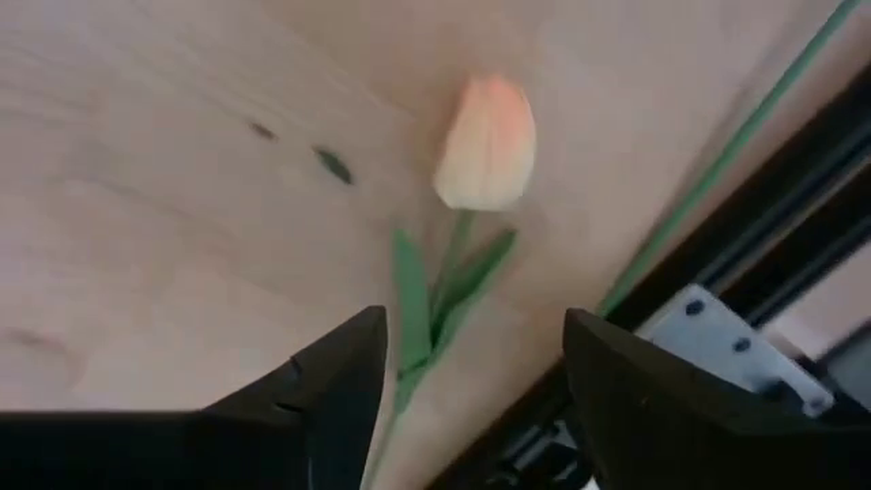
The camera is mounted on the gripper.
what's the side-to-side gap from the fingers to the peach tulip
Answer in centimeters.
1.1 cm right
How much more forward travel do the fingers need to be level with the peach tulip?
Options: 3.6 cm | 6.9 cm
6.9 cm
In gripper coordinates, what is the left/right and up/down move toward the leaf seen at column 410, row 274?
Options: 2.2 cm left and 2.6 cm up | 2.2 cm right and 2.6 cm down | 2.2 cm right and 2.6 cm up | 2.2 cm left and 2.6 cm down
2.2 cm left and 2.6 cm down
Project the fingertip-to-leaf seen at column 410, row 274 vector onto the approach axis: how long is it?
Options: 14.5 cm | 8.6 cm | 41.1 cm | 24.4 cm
8.6 cm
